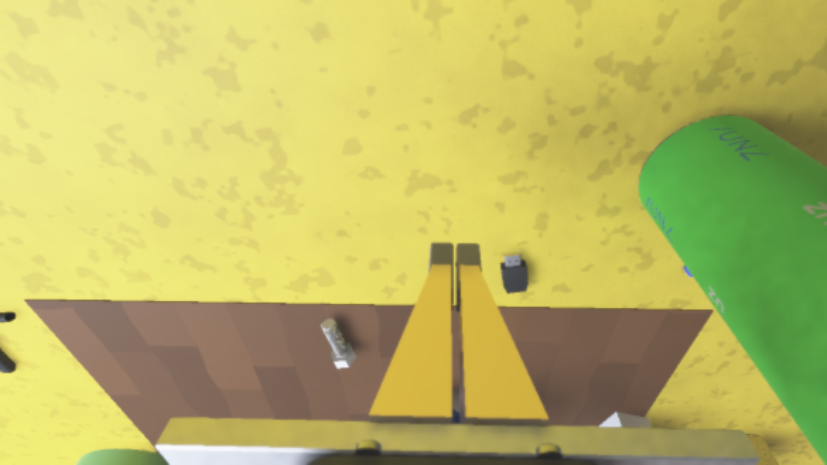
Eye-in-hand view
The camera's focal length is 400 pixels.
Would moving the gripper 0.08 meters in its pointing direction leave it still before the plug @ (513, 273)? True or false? False
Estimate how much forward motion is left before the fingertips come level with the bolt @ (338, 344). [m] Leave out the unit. 0.040
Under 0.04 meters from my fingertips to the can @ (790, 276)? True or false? False
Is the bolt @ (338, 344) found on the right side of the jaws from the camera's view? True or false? False
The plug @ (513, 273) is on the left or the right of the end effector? right
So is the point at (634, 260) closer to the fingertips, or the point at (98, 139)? point at (634, 260)
